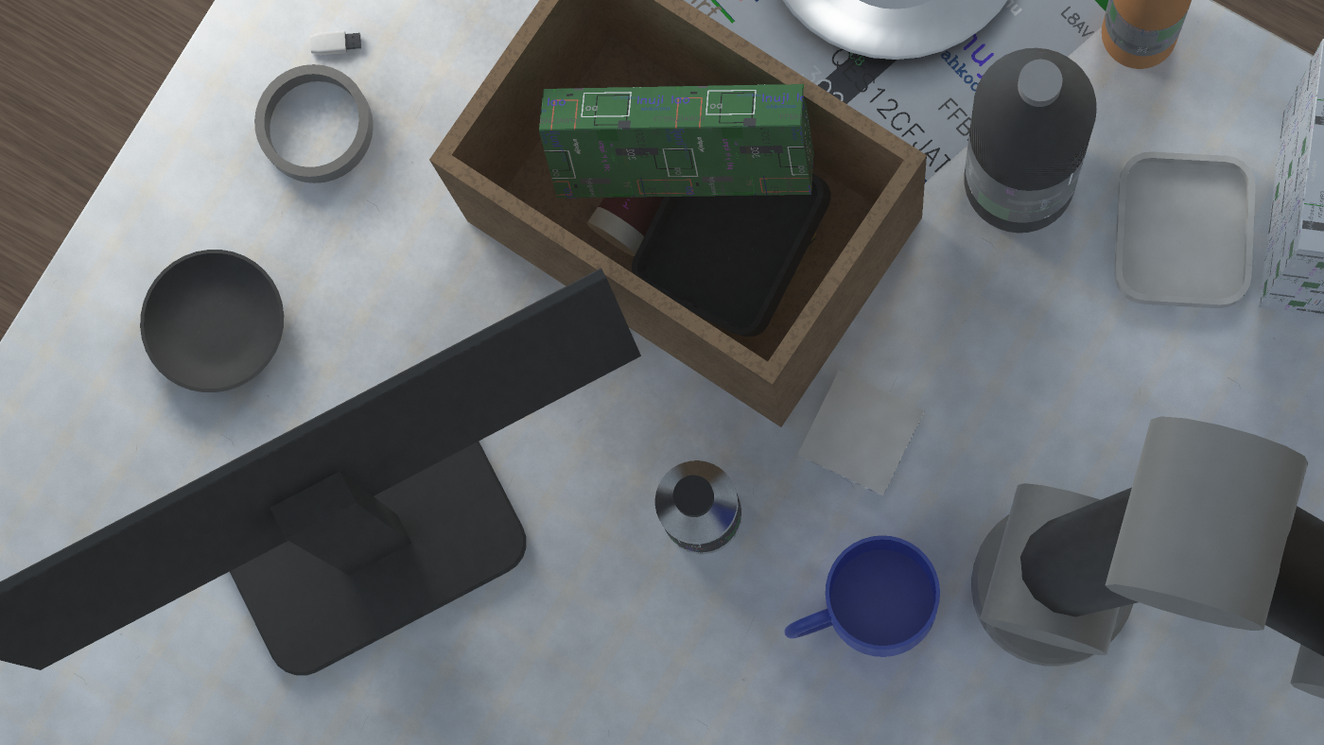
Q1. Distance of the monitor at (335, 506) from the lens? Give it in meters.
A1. The monitor at (335, 506) lies at roughly 2.20 m from the camera.

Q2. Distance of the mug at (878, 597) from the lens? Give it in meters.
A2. The mug at (878, 597) lies at roughly 2.44 m from the camera.

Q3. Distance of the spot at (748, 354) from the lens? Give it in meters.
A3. The spot at (748, 354) lies at roughly 2.26 m from the camera.

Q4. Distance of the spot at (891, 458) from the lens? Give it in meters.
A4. The spot at (891, 458) lies at roughly 2.45 m from the camera.

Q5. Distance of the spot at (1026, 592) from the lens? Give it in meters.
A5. The spot at (1026, 592) lies at roughly 2.26 m from the camera.

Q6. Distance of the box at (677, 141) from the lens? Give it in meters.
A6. The box at (677, 141) lies at roughly 2.29 m from the camera.

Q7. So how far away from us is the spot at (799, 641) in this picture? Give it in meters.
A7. The distance between the lens and the spot at (799, 641) is 2.44 m.

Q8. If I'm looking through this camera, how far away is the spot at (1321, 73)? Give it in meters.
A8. Along the camera's viewing axis, the spot at (1321, 73) is 2.25 m out.

